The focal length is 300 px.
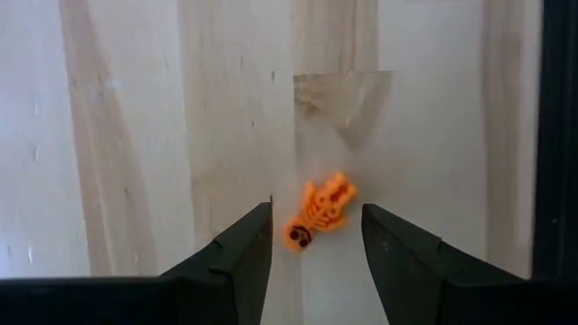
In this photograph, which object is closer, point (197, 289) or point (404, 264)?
point (197, 289)

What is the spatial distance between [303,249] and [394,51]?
0.281ft

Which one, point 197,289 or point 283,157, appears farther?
point 283,157

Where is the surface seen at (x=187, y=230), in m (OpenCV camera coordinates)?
(-0.043, 0.029, 0.125)

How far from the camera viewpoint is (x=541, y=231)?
12.3cm

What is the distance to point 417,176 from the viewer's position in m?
0.12

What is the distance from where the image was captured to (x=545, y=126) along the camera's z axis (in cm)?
11.8

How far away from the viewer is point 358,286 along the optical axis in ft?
0.42

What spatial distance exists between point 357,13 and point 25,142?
0.474 ft

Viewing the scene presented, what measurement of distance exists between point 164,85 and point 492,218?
0.15 metres

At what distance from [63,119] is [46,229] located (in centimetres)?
4.8

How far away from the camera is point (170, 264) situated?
0.415 ft

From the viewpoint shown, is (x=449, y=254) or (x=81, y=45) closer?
(x=449, y=254)

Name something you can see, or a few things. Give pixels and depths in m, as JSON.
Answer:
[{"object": "orange skeleton trinket", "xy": [319, 211], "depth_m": 0.112}]

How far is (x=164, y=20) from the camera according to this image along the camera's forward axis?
116 millimetres

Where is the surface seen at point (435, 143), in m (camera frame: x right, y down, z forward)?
(0.060, -0.008, 0.120)

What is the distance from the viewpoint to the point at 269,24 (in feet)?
0.38

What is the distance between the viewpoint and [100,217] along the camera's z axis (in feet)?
0.41
